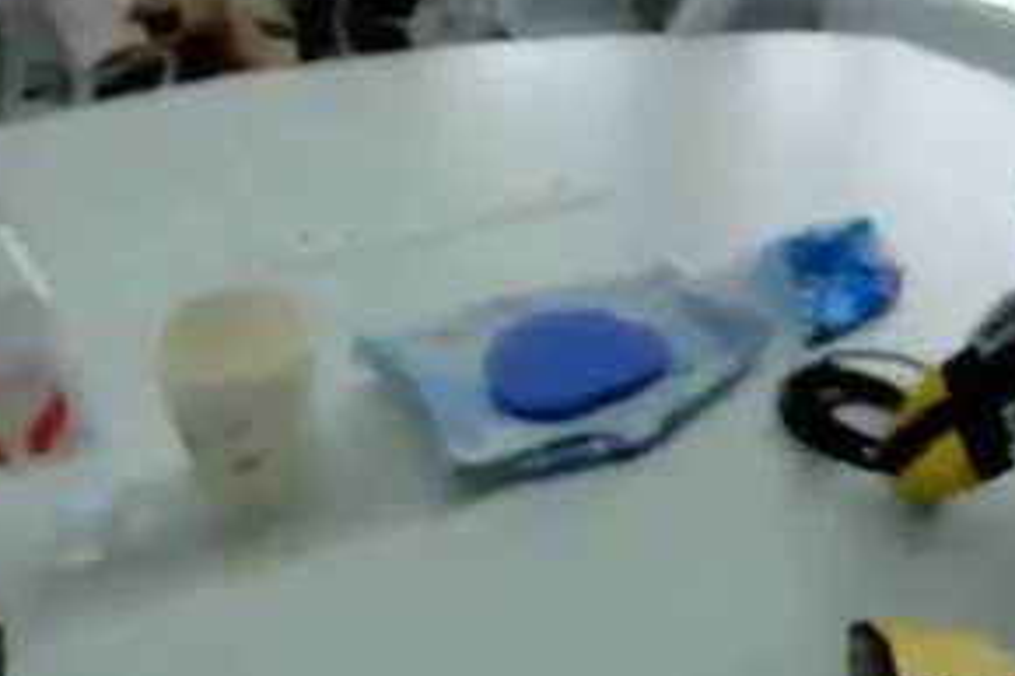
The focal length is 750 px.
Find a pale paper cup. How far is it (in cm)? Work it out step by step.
Position in the image: (232, 345)
Endpoints: (231, 288), (242, 519)
Span in the image = √((242 - 231)² + (519 - 288)²) = 231 px
True span ≈ 9.9 cm
Distance = focal length · true span / span in the image = 750 · 9.9 / 231 = 32.1 cm
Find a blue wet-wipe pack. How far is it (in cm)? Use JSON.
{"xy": [551, 380], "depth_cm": 37.3}
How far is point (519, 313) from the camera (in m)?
0.42
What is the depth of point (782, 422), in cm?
35.5
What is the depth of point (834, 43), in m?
1.48
